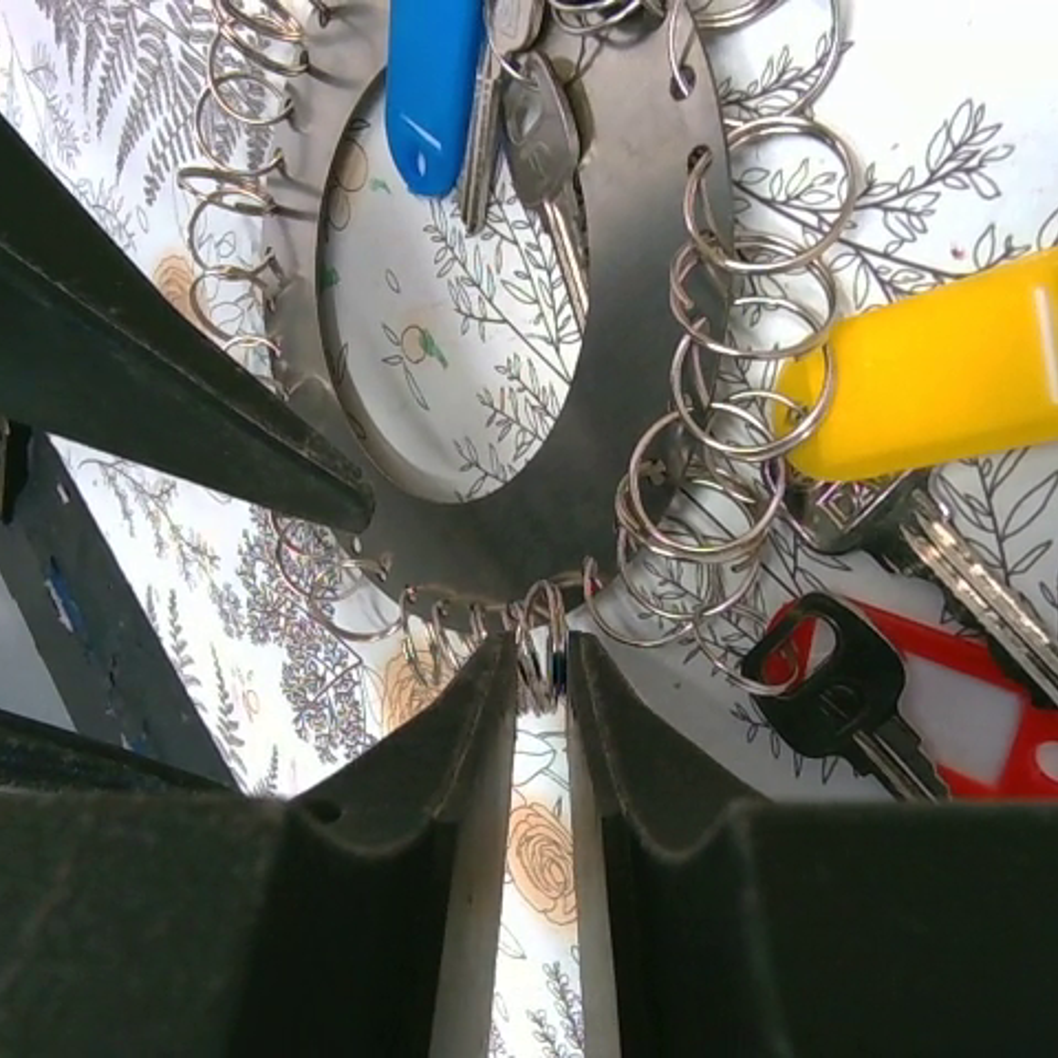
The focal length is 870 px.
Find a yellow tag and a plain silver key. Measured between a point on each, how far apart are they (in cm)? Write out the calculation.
Yellow tag: at (966, 369), depth ≈ 10.4 cm
Plain silver key: at (519, 38), depth ≈ 13.9 cm
Offset across the image ≈ 8.2 cm
Depth offset = 13.9 - 10.4 = 3.5 cm
Distance = sqrt(offset across the image^2 + depth offset^2) = sqrt(8.2^2 + 3.5^2) = 8.9 cm
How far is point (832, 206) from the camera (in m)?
0.12
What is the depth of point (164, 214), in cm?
25.2
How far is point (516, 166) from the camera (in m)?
0.15
